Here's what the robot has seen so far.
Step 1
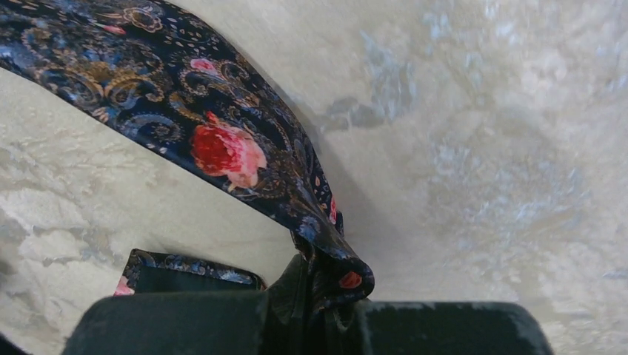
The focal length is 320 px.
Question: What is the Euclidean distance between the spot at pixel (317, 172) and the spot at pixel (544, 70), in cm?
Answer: 8.6 centimeters

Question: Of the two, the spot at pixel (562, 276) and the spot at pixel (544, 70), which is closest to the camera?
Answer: the spot at pixel (544, 70)

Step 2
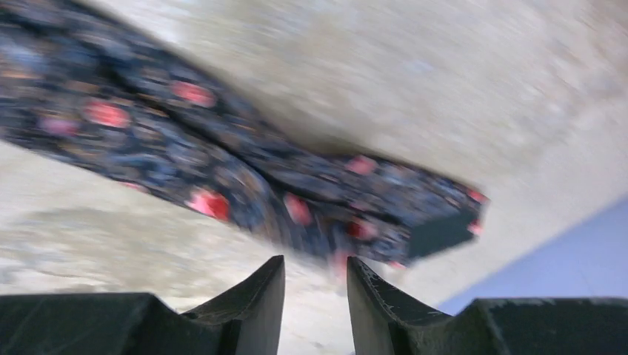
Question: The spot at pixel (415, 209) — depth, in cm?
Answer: 20.2 centimeters

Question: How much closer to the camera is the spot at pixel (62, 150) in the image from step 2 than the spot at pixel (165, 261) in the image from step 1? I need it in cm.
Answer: 2.5 centimeters

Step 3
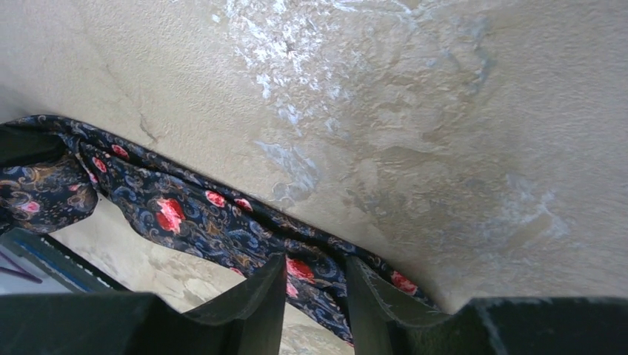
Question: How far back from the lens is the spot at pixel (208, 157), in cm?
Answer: 15.8 centimeters

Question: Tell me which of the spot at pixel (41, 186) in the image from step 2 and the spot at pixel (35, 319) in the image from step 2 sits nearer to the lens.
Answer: the spot at pixel (35, 319) in the image from step 2

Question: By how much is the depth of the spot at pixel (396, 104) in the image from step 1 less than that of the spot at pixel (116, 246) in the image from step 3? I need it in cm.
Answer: 17.3 centimeters

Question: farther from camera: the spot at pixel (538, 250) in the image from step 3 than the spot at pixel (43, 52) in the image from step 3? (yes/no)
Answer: no

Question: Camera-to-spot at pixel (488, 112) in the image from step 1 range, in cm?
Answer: 11.6 centimeters

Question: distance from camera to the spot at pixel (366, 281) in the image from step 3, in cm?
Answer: 10.2 centimeters

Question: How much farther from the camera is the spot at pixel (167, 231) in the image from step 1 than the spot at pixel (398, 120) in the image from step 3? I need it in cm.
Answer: 5.2 centimeters

